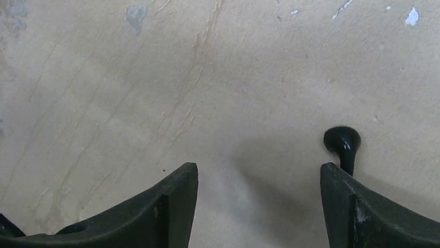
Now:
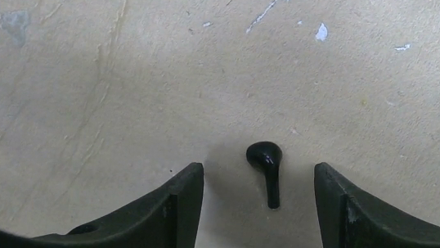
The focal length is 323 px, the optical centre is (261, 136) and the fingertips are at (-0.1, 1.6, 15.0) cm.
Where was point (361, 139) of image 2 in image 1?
out of view
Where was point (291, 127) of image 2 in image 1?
[372, 114]
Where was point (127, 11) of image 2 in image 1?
[225, 1]
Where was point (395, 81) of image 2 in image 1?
out of view
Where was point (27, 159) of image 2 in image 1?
[131, 131]
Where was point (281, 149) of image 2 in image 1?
[360, 136]
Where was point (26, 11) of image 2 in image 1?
[145, 5]
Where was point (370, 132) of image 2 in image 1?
out of view
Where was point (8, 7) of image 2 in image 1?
[132, 3]
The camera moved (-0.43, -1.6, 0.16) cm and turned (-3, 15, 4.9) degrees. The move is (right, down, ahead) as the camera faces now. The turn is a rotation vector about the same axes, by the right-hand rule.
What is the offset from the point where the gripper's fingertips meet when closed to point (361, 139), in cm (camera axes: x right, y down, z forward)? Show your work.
In image 1: out of view, so can't triangulate
Depth ~ 14.9 cm
Right of the camera = (x - centre x) * depth / focal length = (361 - 261) * 14.9 / 323 = 4.6 cm
Down from the camera = (y - centre y) * depth / focal length = (139 - 136) * 14.9 / 323 = 0.1 cm
Offset = (right, down, depth) - fingertips = (4.6, 0.1, 14.9) - (-0.1, 1.6, 15.0) = (4.7, -1.5, -0.1) cm
Would the fingertips close on that exact spot? maybe
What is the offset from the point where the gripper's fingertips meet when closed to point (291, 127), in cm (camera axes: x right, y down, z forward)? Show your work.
In image 1: (372, 114)
Lens distortion: small
Without the rotation = (372, 114) rotated by (3, -15, -4.9) degrees = (281, 93)
Disparity in y = 93 - 127 = -34 px
Pixels from centre = 93 - 136 = -43 px
Depth = (focal length * move down - pixels from centre * move ahead) / disparity = (323 * (-1.6) - (-43) * 0.16) / (-34) = (-516.8 - (-6.88)) / (-34) = -509.92 / (-34) = 15.0 cm
Right of the camera = (x - centre x) * depth / focal length = (291 - 261) * 15.0 / 323 = 1.4 cm
Down from the camera = (y - centre y) * depth / focal length = (127 - 136) * 15.0 / 323 = -0.4 cm
Offset = (right, down, depth) - fingertips = (1.4, -0.4, 15.0) - (-0.1, 1.6, 15.0) = (1.5, -2.0, 0.0) cm
Would the fingertips close on that exact spot? no
